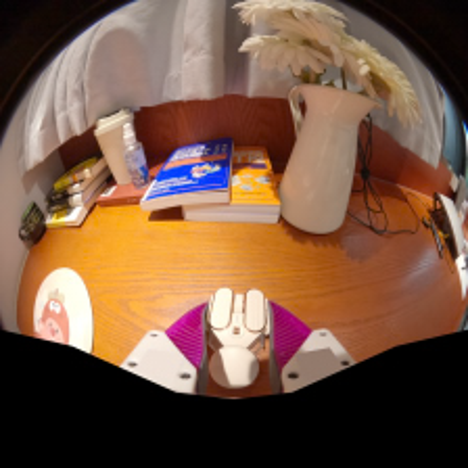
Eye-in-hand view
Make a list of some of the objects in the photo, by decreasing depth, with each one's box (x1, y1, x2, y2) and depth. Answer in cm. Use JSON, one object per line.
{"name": "red book", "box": [96, 165, 161, 207], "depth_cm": 32.3}
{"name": "orange book", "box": [230, 146, 280, 211], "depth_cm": 31.8}
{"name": "blue book", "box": [140, 138, 234, 211], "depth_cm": 28.9}
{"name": "clear spray bottle", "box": [123, 123, 150, 188], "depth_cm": 28.7}
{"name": "yellow book", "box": [182, 146, 280, 224], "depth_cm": 27.0}
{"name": "white paper cup", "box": [94, 109, 134, 184], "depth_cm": 23.5}
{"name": "white pitcher vase", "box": [280, 84, 378, 234], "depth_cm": 22.1}

